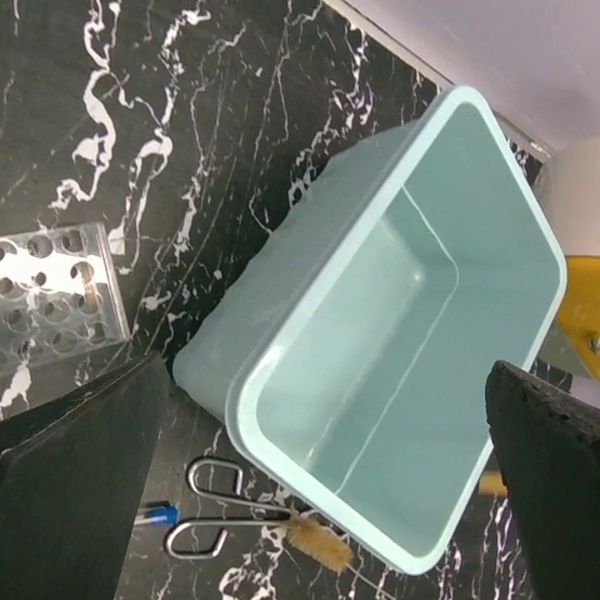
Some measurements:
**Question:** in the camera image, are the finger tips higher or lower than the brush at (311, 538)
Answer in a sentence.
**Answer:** The finger tips are higher in the camera image.

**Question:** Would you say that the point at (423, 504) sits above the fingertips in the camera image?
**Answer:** No.

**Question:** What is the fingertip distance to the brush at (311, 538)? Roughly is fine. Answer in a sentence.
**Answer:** That's about 35 centimetres.

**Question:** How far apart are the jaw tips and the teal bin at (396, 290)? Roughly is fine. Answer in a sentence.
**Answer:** The gap is 40 centimetres.

